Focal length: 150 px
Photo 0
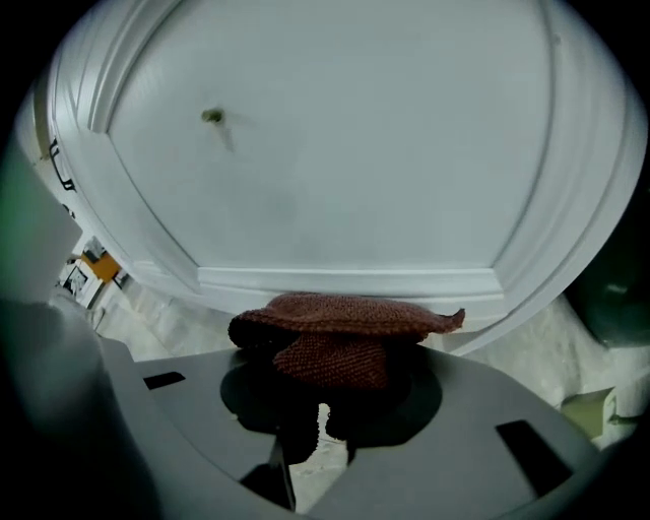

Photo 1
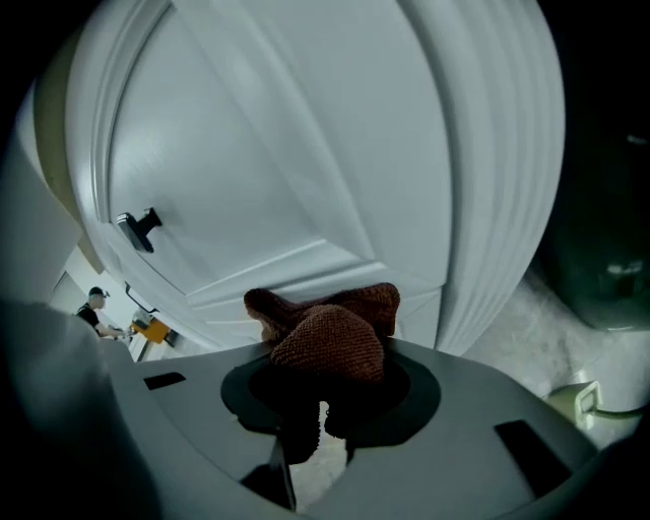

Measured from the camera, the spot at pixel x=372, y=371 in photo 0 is 6.2 cm away.
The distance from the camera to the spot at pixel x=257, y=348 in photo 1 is 7.4 cm.
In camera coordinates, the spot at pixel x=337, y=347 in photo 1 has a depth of 6.3 cm.
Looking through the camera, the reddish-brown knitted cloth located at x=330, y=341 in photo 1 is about 6.4 cm away.
